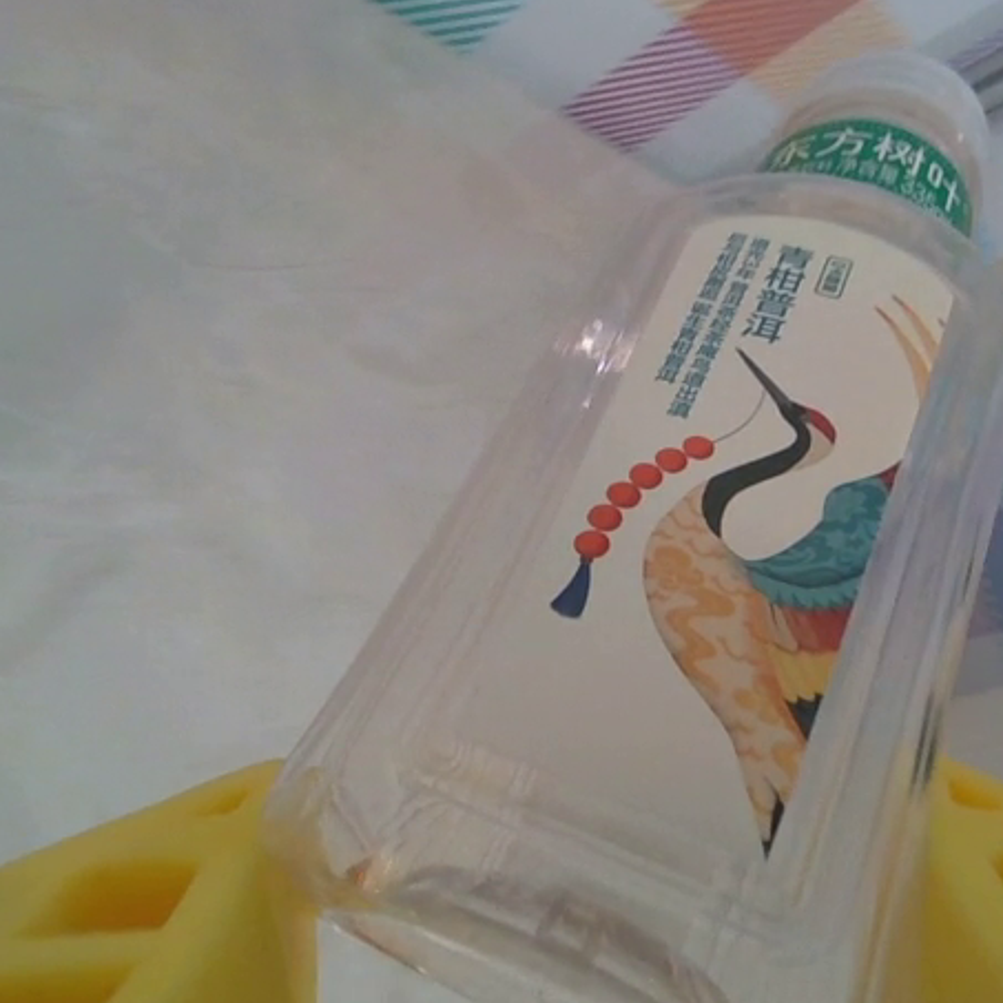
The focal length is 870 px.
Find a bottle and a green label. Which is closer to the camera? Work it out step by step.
Bottle: at (616, 769), depth ~ 7.1 cm
Green label: at (866, 151), depth ~ 13.2 cm
Compare the depths: 7.1 < 13.2
Closer to the camera: bottle
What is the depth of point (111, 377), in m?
0.234
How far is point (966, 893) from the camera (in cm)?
6.4
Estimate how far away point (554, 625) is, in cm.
7.6
